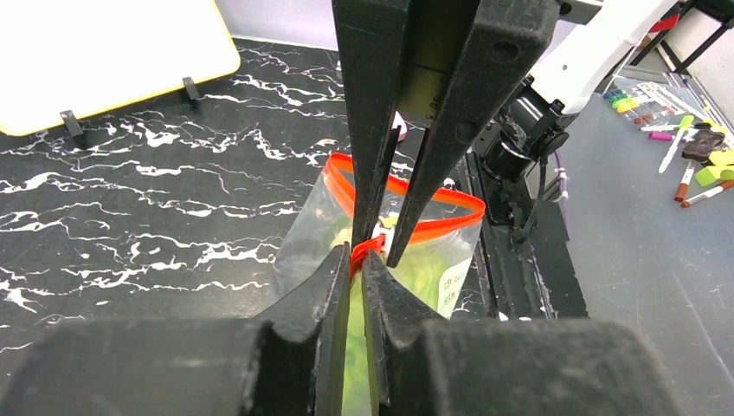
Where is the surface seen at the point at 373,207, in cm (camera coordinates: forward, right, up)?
(16.2, 0.6, 0.2)

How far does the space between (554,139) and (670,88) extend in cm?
54.6

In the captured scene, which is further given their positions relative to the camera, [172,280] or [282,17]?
[282,17]

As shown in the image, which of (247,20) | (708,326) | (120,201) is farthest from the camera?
(247,20)

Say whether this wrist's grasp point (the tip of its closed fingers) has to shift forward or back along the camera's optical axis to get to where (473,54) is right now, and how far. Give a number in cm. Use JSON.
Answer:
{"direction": "back", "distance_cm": 4.3}

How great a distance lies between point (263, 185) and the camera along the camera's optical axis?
47.5cm

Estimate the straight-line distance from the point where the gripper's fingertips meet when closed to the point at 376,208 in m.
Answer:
0.026

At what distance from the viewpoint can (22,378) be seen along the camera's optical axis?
31mm

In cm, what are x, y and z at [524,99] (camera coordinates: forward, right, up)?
(43.8, 19.4, 13.2)

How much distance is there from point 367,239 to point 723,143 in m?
0.850

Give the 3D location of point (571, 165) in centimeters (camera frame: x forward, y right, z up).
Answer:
(59.2, 33.7, 7.3)

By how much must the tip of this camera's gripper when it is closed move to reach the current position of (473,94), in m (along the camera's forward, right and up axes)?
(-0.030, 0.038, 0.056)

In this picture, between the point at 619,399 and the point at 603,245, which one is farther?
the point at 603,245

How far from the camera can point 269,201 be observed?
1.522 feet

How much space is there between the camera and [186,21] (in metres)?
0.511

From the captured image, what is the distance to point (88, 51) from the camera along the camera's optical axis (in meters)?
0.457

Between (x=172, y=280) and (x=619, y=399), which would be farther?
(x=172, y=280)

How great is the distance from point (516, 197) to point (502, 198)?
22 millimetres

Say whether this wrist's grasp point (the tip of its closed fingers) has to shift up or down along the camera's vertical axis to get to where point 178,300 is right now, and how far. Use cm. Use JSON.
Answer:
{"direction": "down", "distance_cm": 7.2}

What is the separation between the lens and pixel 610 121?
2.207ft

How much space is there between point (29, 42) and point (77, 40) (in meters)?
0.046

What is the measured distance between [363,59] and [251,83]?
0.504 meters

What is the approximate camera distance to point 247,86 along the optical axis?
1.855 feet

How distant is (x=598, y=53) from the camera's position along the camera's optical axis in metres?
0.379

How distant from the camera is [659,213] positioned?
0.568m

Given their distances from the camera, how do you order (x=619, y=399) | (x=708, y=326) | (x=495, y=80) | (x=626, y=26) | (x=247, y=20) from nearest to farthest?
(x=619, y=399) → (x=495, y=80) → (x=626, y=26) → (x=708, y=326) → (x=247, y=20)
